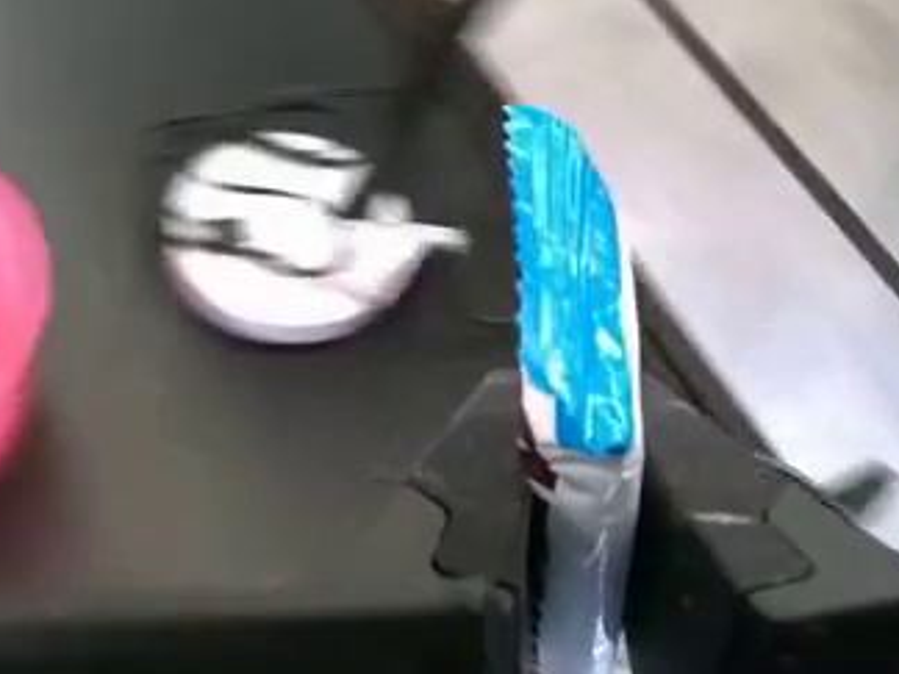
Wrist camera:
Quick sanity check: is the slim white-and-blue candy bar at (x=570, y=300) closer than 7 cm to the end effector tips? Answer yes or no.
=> Yes.
